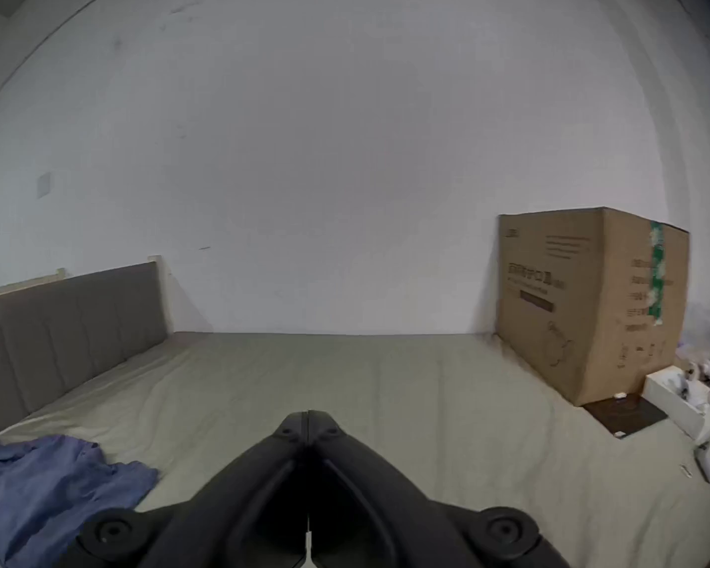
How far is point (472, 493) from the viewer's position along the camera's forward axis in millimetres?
360

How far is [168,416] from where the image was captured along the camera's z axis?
1.706 feet

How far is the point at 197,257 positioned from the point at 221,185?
33.9cm

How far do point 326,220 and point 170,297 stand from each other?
834 mm

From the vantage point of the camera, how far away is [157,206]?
1077 mm

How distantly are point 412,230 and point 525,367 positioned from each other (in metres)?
0.644

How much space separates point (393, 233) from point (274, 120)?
676 mm

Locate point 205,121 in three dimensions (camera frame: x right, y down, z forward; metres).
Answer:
(-0.633, -0.749, 1.013)

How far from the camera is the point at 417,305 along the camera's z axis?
1136mm

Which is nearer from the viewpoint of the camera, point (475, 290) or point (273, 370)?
point (273, 370)

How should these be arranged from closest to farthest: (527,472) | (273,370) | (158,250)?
(527,472), (273,370), (158,250)

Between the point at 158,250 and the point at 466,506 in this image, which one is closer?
the point at 466,506

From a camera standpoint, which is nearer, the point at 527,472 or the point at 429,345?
the point at 527,472

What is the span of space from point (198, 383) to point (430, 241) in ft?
3.154

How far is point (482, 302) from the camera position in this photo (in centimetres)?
113.0

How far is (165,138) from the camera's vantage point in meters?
1.020

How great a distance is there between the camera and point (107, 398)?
53.5 centimetres

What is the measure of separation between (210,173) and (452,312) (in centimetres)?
118.3

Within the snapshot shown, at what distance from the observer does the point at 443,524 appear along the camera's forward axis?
47mm

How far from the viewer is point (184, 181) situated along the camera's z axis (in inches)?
41.81

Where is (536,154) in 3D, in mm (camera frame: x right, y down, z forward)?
(804, -557, 999)

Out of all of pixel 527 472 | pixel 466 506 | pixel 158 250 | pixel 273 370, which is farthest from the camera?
pixel 158 250

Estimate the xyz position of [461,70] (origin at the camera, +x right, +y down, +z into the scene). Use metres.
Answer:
(0.490, -0.895, 0.942)
